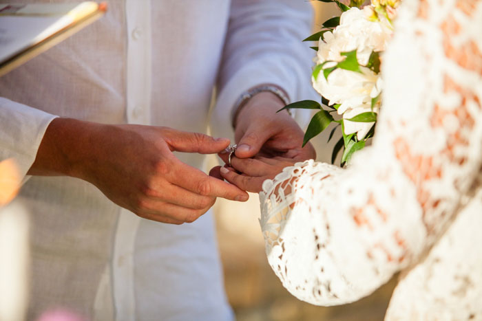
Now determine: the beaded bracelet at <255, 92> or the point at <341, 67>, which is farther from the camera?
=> The beaded bracelet at <255, 92>
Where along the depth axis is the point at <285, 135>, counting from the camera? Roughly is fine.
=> Approximately 29in
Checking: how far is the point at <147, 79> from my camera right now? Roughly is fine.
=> Approximately 31in
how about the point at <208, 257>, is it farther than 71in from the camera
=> No
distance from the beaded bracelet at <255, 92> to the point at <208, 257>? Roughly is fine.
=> Approximately 8in
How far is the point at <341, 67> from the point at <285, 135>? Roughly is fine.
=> Approximately 8in
